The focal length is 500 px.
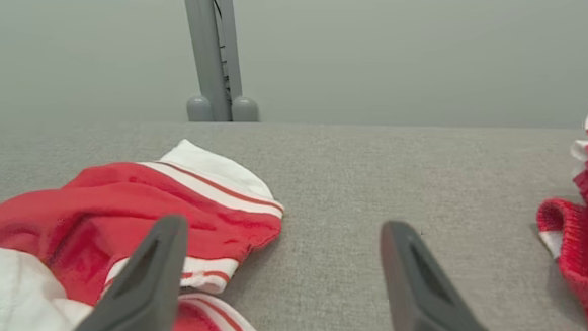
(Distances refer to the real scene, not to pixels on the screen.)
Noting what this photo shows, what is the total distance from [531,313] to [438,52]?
0.482m

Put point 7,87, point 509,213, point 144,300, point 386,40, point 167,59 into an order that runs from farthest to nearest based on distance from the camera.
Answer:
point 7,87 → point 167,59 → point 386,40 → point 509,213 → point 144,300

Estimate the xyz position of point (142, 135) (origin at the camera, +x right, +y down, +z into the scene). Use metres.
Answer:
(-0.130, -0.026, 0.418)

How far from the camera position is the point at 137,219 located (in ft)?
0.804

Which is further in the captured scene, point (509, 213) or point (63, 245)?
point (509, 213)

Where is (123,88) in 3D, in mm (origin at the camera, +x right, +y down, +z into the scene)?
(-259, -117, 749)

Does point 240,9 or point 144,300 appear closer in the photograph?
point 144,300

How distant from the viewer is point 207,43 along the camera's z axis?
2.292ft

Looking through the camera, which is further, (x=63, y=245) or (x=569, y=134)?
(x=569, y=134)

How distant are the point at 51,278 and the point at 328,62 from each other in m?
0.523

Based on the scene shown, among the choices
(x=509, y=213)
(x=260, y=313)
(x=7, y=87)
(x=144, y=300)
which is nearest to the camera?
(x=144, y=300)

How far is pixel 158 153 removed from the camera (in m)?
0.385

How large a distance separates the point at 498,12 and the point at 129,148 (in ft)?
1.562

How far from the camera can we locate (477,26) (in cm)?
63.0

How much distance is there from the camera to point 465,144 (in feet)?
1.270

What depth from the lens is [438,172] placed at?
0.345 metres

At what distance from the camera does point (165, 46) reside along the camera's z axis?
70.4 centimetres

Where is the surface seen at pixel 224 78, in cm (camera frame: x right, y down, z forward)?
(-10.4, -12.8, 73.4)

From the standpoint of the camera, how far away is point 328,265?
0.265 metres

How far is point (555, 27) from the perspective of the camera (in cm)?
61.7

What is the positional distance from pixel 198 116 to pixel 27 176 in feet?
1.314

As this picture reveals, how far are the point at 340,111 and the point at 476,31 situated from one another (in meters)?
0.207

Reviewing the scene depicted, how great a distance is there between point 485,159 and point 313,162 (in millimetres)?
127
